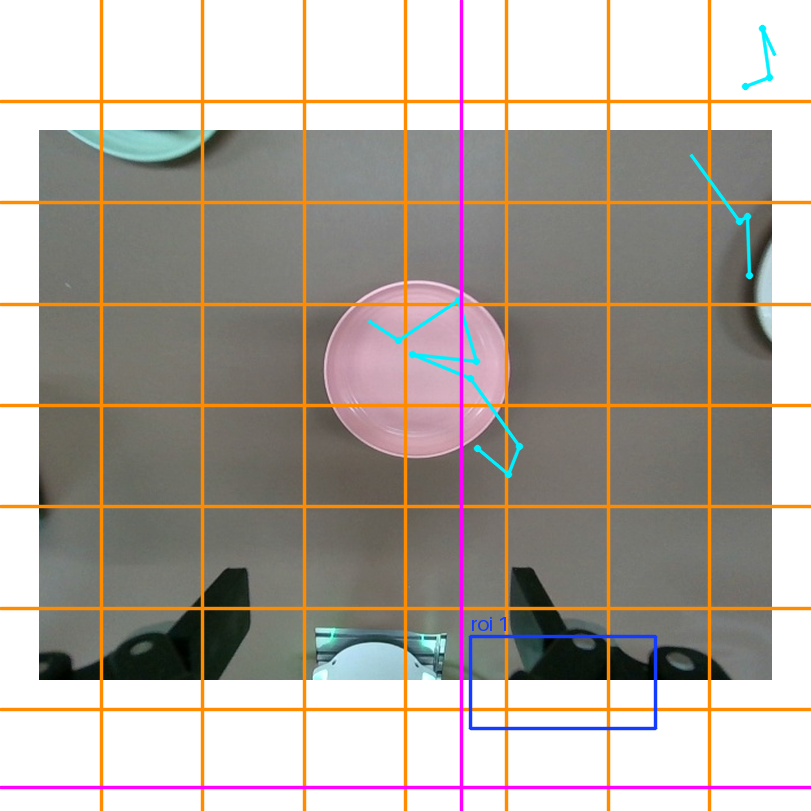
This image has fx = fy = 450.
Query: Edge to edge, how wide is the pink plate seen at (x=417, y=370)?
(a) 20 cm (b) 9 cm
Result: (a)
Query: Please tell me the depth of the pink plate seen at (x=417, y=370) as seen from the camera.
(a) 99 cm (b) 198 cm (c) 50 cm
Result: (c)
